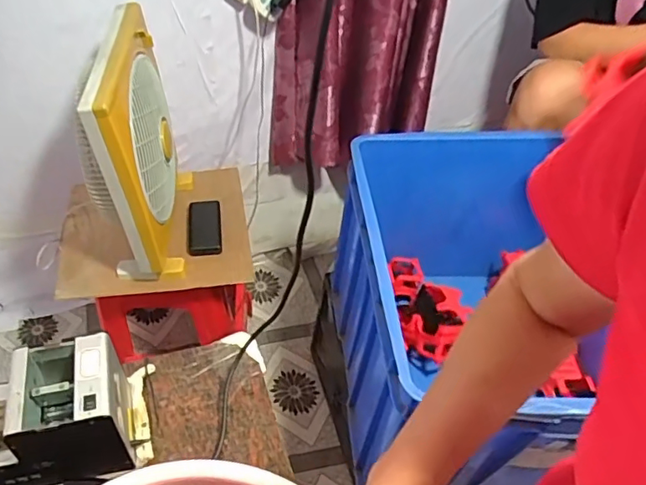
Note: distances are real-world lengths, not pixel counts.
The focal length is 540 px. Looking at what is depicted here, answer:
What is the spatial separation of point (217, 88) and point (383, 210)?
572mm

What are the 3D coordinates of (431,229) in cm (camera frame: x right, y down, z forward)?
(23.5, -2.5, 131.2)

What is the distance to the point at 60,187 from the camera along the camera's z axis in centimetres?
153.3

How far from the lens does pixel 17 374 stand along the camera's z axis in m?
0.60

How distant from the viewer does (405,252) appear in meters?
1.33

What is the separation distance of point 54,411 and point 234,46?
107.4 centimetres

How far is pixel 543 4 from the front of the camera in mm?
1359

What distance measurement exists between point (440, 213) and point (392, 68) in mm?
436

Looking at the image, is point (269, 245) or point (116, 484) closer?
point (116, 484)

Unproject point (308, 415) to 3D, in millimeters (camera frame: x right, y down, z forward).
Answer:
(-48, 481, 1477)

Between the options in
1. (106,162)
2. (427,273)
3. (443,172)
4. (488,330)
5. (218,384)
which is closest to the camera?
(488,330)

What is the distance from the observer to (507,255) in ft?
4.34

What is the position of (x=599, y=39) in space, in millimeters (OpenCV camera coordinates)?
(570, -425, 1318)

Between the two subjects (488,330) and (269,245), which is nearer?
(488,330)

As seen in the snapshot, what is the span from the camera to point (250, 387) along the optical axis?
776mm

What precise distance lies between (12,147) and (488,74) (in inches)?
55.34

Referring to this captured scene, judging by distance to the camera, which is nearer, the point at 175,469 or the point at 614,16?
the point at 175,469

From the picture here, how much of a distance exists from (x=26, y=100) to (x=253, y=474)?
3.963 ft

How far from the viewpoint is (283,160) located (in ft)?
5.10

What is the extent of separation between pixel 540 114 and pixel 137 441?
3.363 feet

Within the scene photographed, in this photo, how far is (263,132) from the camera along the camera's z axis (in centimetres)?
157.9

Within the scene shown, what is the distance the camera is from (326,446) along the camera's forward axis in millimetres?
1418

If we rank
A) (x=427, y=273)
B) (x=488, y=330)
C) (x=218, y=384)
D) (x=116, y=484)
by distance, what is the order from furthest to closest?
(x=427, y=273) → (x=218, y=384) → (x=116, y=484) → (x=488, y=330)
